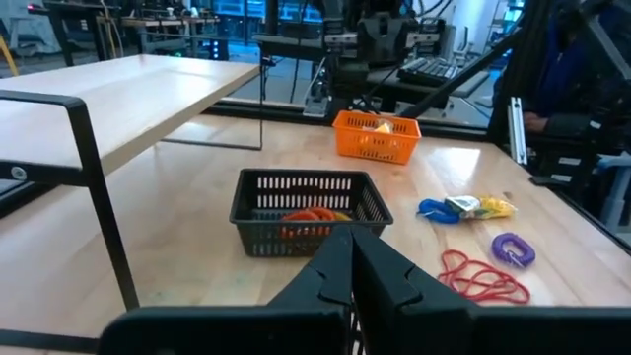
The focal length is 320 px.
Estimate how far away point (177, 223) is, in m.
0.377
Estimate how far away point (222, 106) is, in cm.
77.3
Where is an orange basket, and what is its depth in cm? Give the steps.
Pixel: (362, 143)
Edge pixels: (336, 131), (416, 143)
Apparent span = sqrt((416 - 336)**2 + (143 - 131)**2) = 81 px
True span ~ 14.1 cm
Distance = focal length * true span / apparent span = 320 * 14.1 / 81 = 55.7 cm
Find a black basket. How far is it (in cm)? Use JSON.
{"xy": [274, 192], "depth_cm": 40.0}
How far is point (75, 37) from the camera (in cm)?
318.3
